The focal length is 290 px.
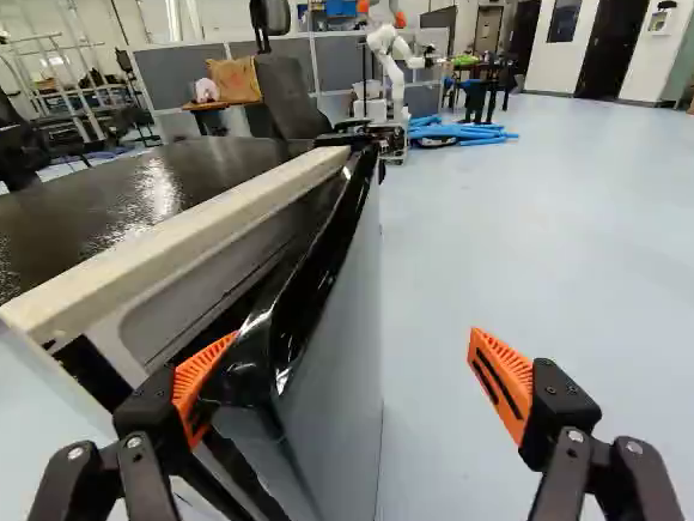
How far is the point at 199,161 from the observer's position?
0.43 meters

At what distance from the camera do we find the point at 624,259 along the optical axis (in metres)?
1.45

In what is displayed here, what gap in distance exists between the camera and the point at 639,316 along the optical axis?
3.684ft

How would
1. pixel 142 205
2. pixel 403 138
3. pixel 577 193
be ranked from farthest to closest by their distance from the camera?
1. pixel 403 138
2. pixel 577 193
3. pixel 142 205

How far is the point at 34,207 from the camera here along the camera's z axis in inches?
12.45

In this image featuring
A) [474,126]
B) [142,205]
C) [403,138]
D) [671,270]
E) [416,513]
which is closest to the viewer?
[142,205]

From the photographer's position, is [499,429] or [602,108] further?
[602,108]

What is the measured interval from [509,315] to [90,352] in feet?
4.35

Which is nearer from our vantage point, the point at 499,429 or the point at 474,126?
the point at 499,429

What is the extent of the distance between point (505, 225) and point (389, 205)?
0.84 m

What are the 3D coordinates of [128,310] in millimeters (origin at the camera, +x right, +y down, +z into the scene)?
(-155, 36, 206)

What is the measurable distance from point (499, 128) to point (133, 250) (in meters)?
4.28

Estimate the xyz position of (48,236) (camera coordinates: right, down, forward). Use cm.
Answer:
(-26.0, -2.1, 25.4)

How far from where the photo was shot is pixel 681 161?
259.4cm

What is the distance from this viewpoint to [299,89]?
1562 mm

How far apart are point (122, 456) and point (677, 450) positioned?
127.8 cm

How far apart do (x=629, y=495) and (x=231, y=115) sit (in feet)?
12.25

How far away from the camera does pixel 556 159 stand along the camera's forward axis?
2.84m

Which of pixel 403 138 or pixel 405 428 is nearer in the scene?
pixel 405 428

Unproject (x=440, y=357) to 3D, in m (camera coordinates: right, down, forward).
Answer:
(0.351, 0.363, 1.032)

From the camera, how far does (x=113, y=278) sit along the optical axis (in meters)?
0.19

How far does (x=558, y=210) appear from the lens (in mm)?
1954

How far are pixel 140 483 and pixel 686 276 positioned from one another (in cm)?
212.4
